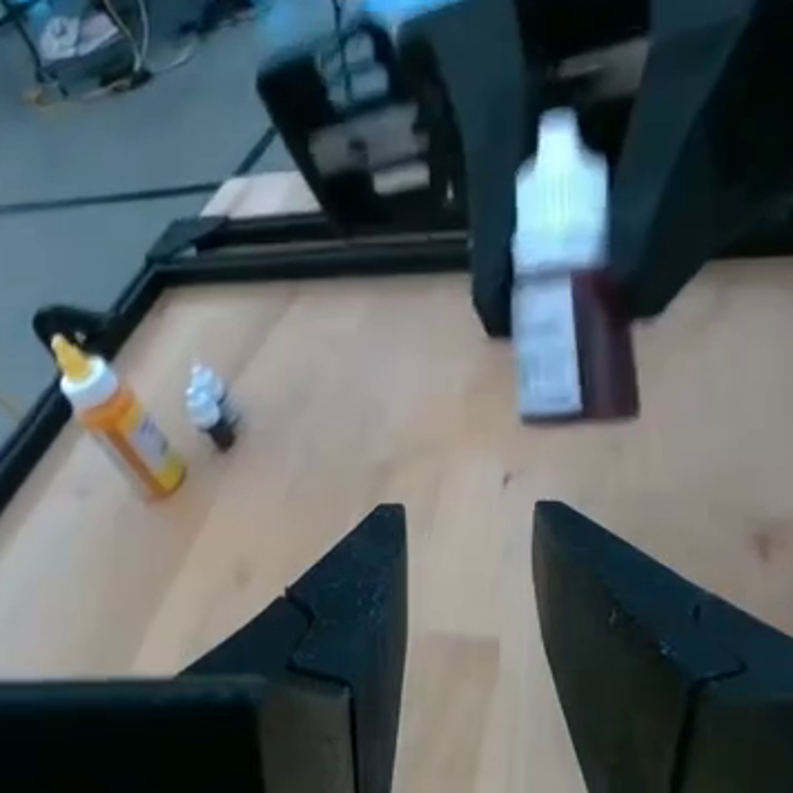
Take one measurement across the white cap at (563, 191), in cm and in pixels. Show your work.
Real span ≈ 1.3 cm
Endpoints: (517, 191), (607, 191)
Span in pixels = 607 − 517 = 90 px
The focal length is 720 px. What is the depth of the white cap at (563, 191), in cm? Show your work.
Depth = focal length × real span / span in pixels = 720 × 1.3 / 90 = 10.4 cm
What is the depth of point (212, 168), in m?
2.87
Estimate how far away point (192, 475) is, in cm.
45.4
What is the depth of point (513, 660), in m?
0.32
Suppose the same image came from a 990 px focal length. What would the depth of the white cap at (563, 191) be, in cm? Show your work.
Depth = focal length × real span / span in pixels = 990 × 1.3 / 90 = 14.3 cm
